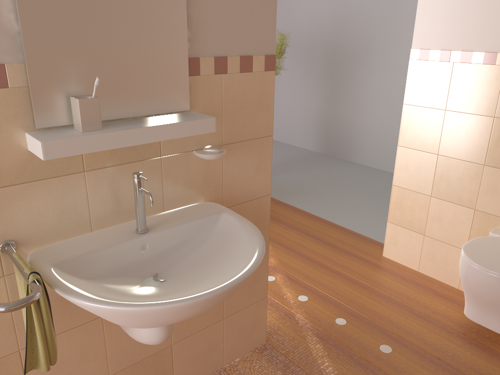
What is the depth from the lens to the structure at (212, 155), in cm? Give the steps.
Opposite edges: (194, 153), (226, 151)
True span across the line of sight ≈ 11.9 cm
Apparent span = √((226 − 194)² + (153 − 151)²) = 32 px
Focal length ≈ 430 px
Depth = focal length × true span ÷ apparent span = 430 × 11.9 ÷ 32 = 159.9 cm
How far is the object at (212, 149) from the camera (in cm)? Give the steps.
Opposite edges: (203, 148), (222, 150)
True span across the line of sight ≈ 7.2 cm
Apparent span = √((222 − 203)² + (150 − 148)²) = 19 px
Depth = focal length × true span ÷ apparent span = 430 × 7.2 ÷ 19 = 162.9 cm
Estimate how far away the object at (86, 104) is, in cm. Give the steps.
Opposite edges: (96, 76), (99, 130)
True span across the line of sight ≈ 15.0 cm
Apparent span = √((99 − 96)² + (130 − 76)²) = 54 px
Depth = focal length × true span ÷ apparent span = 430 × 15.0 ÷ 54 = 119.4 cm
